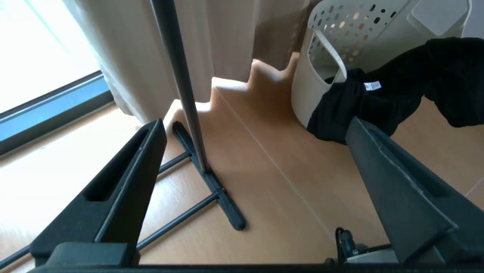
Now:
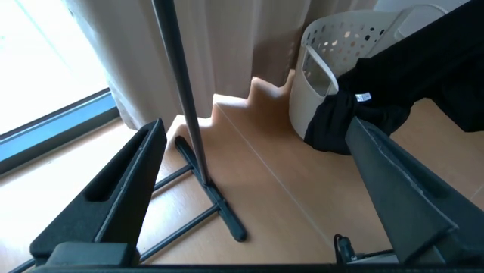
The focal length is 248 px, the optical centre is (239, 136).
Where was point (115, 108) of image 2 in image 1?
[108, 91]
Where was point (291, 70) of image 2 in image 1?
[294, 53]
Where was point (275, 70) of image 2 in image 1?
[277, 53]
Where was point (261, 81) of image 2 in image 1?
[262, 64]
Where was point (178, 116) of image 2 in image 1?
[175, 101]
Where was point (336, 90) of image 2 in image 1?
[345, 78]
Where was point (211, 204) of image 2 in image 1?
[210, 192]
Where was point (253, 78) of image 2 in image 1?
[254, 61]
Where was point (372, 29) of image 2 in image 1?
[383, 10]
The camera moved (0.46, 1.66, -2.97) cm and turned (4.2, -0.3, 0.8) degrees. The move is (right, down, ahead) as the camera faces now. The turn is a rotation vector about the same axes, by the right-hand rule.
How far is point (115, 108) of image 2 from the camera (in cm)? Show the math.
Same point in image 1: (108, 91)
Lens distortion: small
Corrected for the turn = (108, 91) rotated by (-4.2, 0.3, -0.8) degrees = (111, 111)
Shift in x = 111 − 115 = -4 px, too small to triangulate
Depth ≈ 90.7 cm
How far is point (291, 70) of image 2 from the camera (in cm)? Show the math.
Same point in image 1: (294, 53)
Lens distortion: small
Corrected for the turn = (294, 53) rotated by (-4.2, 0.3, -0.8) degrees = (293, 72)
Shift in x = 293 − 291 = 2 px, too small to triangulate
Depth ≈ 107.5 cm
